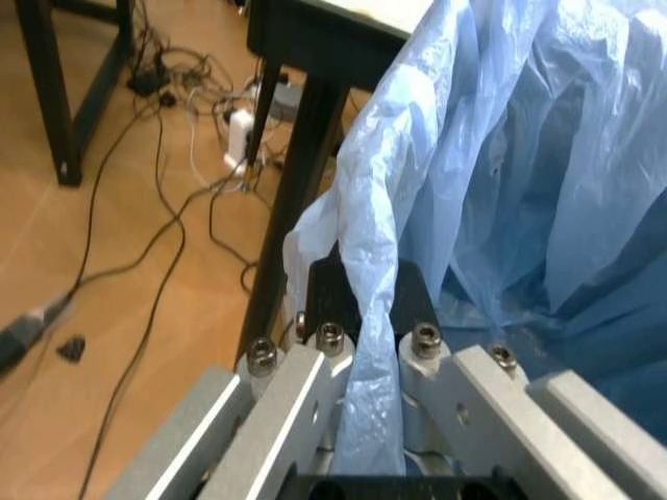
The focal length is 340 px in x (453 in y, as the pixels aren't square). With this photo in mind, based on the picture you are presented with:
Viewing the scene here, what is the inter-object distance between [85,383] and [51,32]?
2.090ft

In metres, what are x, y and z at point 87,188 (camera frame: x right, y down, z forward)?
(-0.770, -0.152, 1.043)

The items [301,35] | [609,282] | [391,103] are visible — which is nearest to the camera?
[391,103]

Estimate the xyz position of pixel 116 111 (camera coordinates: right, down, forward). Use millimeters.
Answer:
(-827, -401, 1270)

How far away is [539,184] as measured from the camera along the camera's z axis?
0.179 m

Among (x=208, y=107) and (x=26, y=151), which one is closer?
(x=26, y=151)

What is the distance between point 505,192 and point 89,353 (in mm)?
928

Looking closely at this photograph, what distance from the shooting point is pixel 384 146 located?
11.1cm

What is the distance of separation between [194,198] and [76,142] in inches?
13.53

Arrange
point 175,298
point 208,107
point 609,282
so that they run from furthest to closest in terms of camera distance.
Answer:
point 208,107 > point 175,298 > point 609,282

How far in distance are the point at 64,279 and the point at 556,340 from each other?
106.8cm

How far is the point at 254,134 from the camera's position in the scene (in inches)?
43.74

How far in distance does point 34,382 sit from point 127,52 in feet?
3.743

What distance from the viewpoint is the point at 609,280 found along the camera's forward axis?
6.84 inches

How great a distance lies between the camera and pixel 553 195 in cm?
18.0

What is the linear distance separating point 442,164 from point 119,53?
1654 mm

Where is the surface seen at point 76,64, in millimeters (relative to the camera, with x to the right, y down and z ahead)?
(-1047, -576, 1359)

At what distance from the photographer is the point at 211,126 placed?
4.591 ft

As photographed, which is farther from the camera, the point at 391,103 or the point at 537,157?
the point at 537,157

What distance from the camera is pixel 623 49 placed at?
5.60 inches

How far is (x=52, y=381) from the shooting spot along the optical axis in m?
0.739

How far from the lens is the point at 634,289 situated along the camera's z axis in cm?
17.0

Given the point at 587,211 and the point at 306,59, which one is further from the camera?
the point at 306,59
